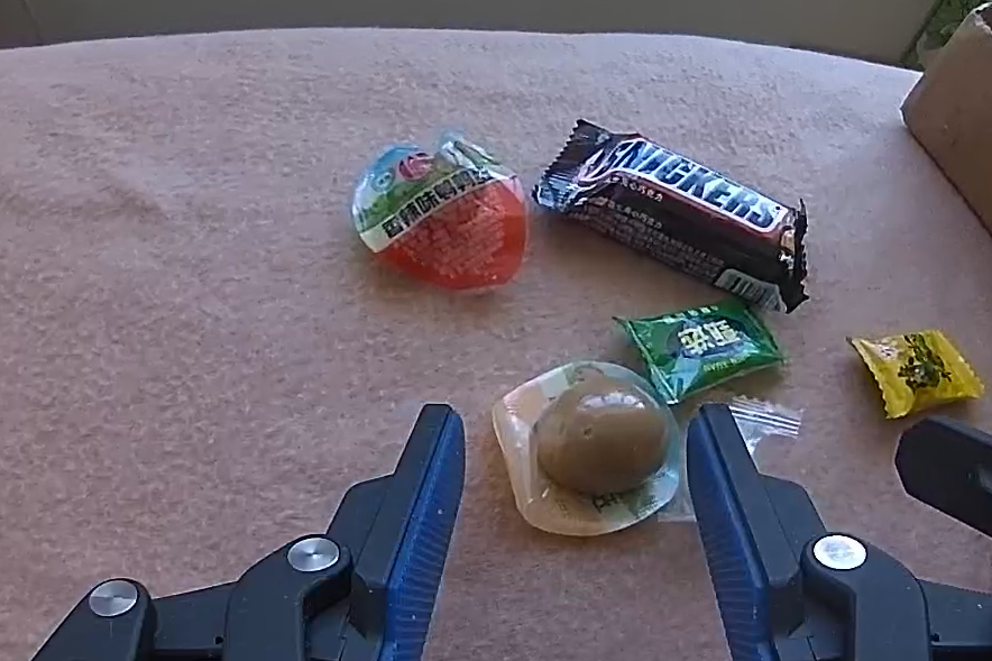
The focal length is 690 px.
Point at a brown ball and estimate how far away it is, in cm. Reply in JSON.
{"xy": [595, 458], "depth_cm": 13.5}
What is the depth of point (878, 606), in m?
0.066
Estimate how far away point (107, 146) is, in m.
0.158
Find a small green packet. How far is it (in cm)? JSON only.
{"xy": [701, 346], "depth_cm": 16.6}
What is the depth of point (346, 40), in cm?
21.1
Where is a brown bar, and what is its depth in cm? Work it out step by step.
Location: (680, 212)
Edge pixels: (555, 157), (807, 267)
Size in pixels = √((807 - 555)² + (267 - 157)²) = 275 px
Real size ≈ 7.6 cm
Distance from the camera = focal length · real size / size in pixels = 690 · 7.6 / 275 = 19.1 cm
